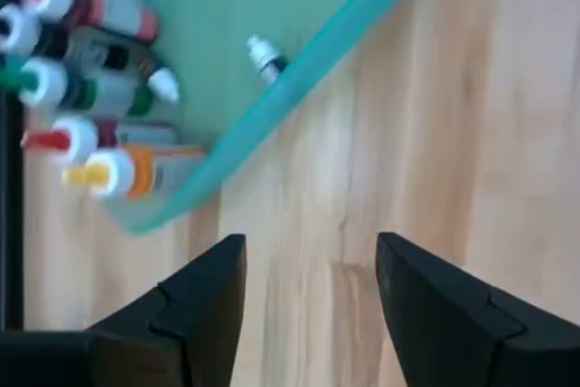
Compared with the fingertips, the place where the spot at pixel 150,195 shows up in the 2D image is higher.
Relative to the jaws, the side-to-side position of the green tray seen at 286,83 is 0.4 centimetres left.
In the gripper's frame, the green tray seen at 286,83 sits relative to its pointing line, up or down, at 2.4 centimetres up.
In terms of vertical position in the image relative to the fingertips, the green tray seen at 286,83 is further up.
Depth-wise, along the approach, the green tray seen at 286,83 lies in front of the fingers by 15.3 centimetres.
